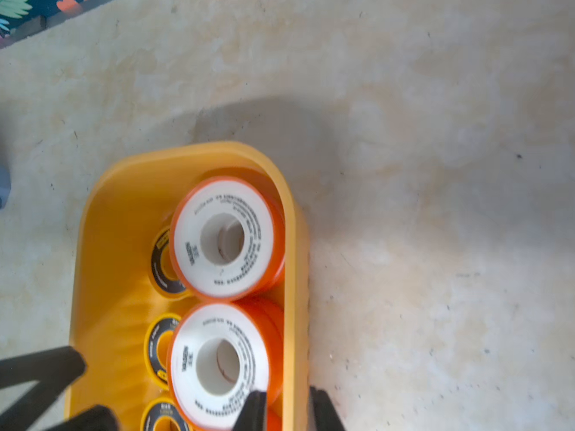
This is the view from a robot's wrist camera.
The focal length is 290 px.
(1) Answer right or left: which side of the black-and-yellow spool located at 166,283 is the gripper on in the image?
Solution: Right.
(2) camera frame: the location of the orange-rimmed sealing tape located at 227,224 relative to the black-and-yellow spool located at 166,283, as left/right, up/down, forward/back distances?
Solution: 5.5 cm right, then 4.2 cm up, then 3.9 cm back.
